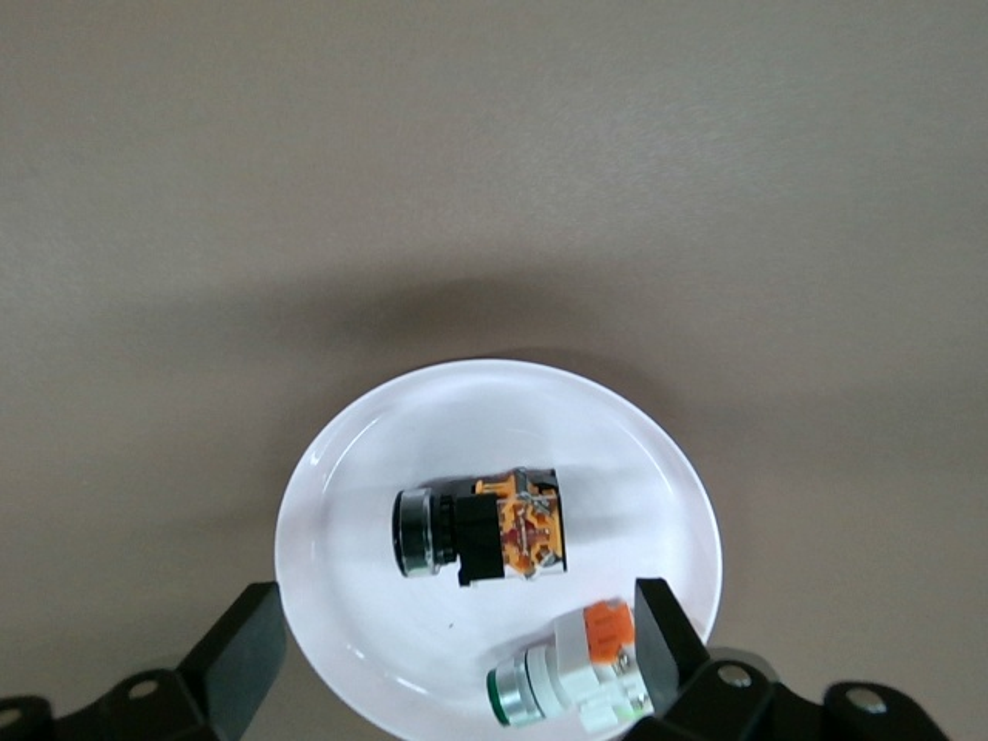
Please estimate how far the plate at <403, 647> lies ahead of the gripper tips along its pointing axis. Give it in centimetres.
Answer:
I'd say 10.4 centimetres.
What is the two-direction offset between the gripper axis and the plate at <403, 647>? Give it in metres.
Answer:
It's 0.032 metres left and 0.080 metres down in the gripper's frame.
